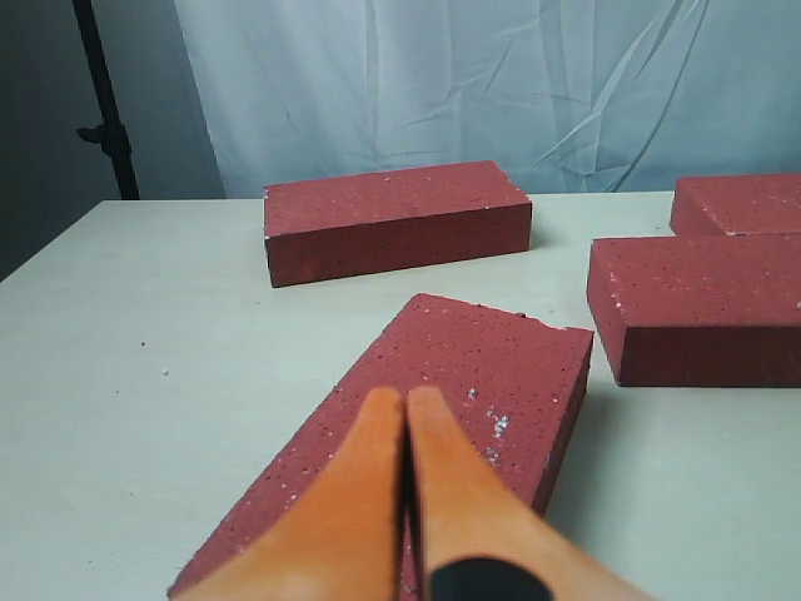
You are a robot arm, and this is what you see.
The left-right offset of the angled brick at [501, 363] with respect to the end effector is 0.058 m right.
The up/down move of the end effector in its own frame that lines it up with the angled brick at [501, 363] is 0.102 m down.
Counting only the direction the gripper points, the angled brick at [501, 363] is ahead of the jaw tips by 0.213 m.
